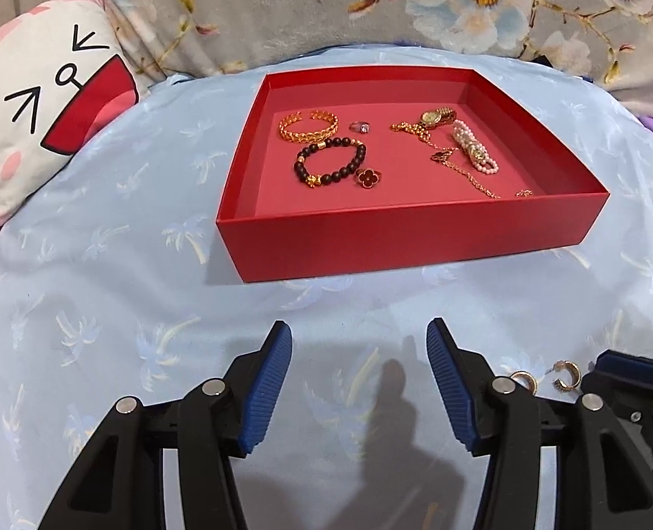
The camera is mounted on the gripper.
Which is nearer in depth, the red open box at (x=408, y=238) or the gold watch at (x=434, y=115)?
the red open box
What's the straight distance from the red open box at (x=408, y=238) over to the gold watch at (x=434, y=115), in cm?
19.1cm
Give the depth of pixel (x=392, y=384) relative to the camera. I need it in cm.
13.7cm
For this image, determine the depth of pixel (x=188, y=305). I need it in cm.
17.3cm
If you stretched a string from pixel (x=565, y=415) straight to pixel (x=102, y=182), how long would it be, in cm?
40.4cm
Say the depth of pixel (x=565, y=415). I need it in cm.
6.1cm
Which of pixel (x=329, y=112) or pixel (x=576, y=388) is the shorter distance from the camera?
pixel (x=576, y=388)
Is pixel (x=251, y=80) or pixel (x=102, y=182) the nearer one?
pixel (x=102, y=182)
